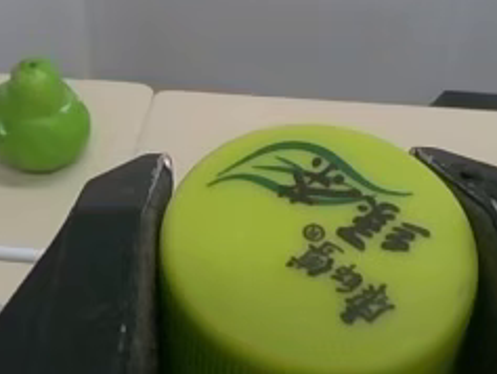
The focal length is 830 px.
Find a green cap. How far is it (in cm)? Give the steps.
Pixel: (317, 253)
Opposite edges: (164, 306), (470, 306)
Span in the image = 470 − 164 = 306 px
Real span ≈ 2.7 cm
Depth = focal length × real span ÷ span in the image = 830 × 2.7 ÷ 306 = 7.3 cm
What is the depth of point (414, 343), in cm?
7.0
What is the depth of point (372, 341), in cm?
7.0
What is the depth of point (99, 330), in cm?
6.3
